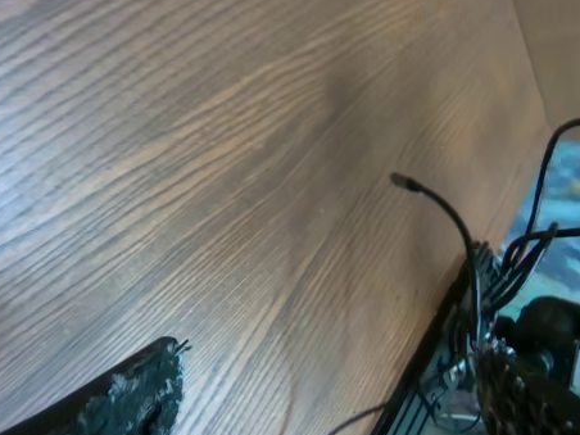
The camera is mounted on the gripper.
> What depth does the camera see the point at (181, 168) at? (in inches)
Approx. 12.7 inches
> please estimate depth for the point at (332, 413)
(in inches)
Approx. 16.1 inches
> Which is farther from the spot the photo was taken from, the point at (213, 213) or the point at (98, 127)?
The point at (213, 213)
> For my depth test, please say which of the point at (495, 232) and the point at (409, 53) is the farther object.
The point at (495, 232)
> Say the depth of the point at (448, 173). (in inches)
Approx. 22.0 inches
